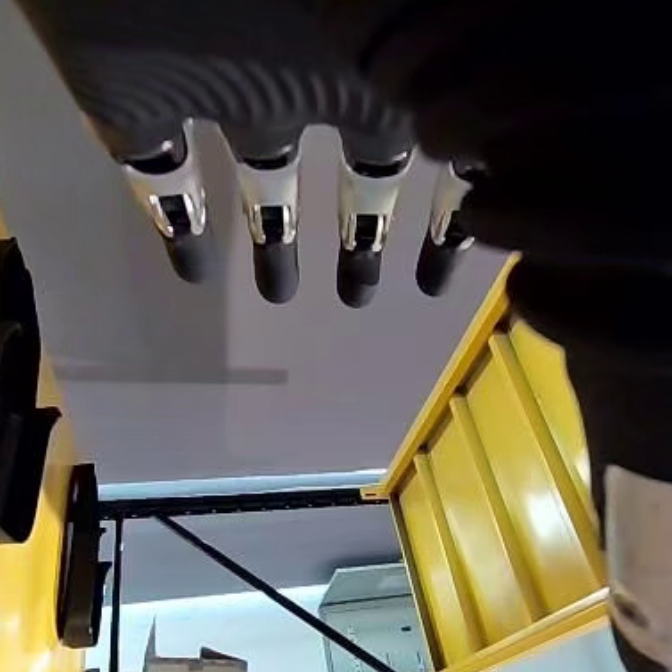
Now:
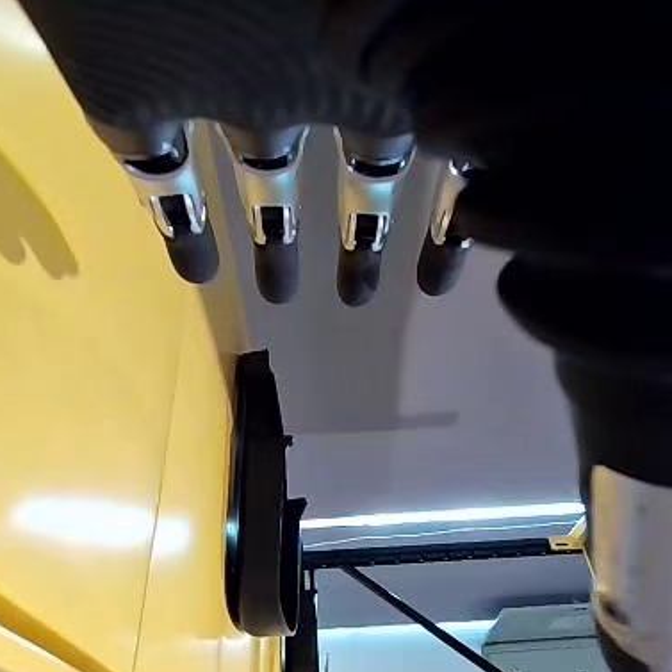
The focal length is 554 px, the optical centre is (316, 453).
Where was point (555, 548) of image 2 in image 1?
[365, 498]
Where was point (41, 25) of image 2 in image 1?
on the gripper
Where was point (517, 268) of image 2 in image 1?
on the gripper
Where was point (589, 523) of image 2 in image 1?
on the gripper
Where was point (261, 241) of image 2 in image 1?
on the gripper
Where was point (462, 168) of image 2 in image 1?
on the gripper
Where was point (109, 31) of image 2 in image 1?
on the gripper
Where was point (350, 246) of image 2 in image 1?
on the gripper
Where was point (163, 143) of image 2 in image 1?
on the gripper
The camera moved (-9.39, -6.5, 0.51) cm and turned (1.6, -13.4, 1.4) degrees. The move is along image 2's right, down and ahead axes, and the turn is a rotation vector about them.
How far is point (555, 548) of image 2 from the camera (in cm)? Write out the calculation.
Match in image 1: (365, 498)
Lens distortion: small
Without the rotation = (365, 498) rotated by (-1.6, 13.4, -1.4) degrees = (503, 513)
Parallax in x = 503 − 555 = -52 px
Pixels from centre = 503 − 316 = 187 px
Depth = (focal length × move right − pixels from centre × move ahead) ÷ parallax = (554 × (-9.39) − 187 × 0.51) ÷ (-52) = (-5202.06 − 95.37) ÷ (-52) = -5297.43 ÷ (-52) = 101.9 cm
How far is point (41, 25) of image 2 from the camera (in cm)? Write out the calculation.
Match in image 1: it moves with the camera, so can't triangulate
Depth by eye ≈ 6.8 cm
